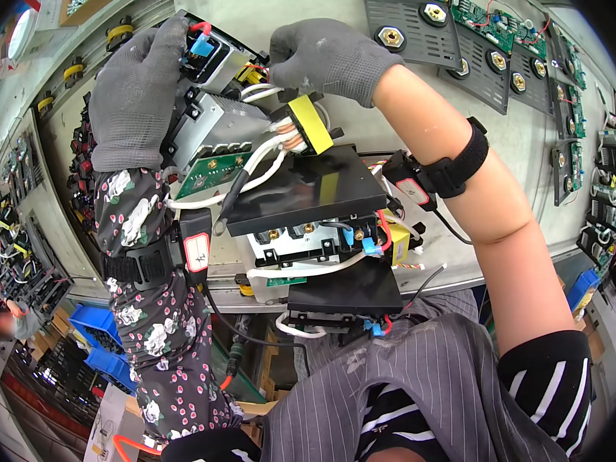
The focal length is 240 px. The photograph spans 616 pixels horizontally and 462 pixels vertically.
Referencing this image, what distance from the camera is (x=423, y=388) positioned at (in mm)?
152

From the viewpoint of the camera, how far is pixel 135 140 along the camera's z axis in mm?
118

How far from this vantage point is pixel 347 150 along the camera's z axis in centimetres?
28.6

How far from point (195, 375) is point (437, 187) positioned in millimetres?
270

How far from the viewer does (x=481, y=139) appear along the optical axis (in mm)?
150

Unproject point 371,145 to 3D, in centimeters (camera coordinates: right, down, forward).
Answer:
(8.4, -11.3, 29.0)

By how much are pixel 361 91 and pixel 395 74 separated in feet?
0.100

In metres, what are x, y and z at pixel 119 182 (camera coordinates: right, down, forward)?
(-0.124, -0.033, 0.118)

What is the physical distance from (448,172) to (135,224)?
0.803 ft

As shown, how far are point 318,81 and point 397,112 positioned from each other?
0.216 feet

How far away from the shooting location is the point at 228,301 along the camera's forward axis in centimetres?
47.2

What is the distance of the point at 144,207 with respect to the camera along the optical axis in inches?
5.41

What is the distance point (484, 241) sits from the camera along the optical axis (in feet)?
0.623

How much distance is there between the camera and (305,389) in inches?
8.45

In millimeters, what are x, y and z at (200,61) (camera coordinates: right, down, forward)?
(-74, -121, 123)

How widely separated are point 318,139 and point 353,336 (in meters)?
0.309

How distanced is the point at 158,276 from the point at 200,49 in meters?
0.171

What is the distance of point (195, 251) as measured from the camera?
0.192 m
